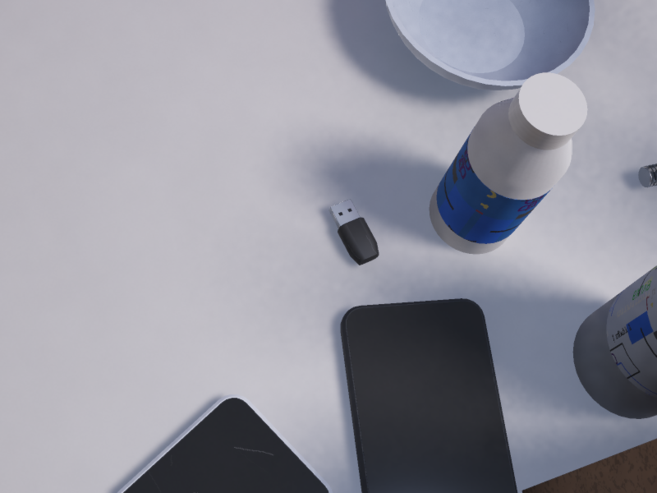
Of the bottle seen at (x=508, y=164) and point (x=138, y=110), which lies nearer to the camera? The bottle seen at (x=508, y=164)
Of point (x=564, y=111) and point (x=313, y=29), which lies nearer to the camera? Point (x=564, y=111)
Camera distance of the USB stick seen at (x=354, y=232)? A rough figure will do. Spell it out. Four hundred seventy-nine millimetres
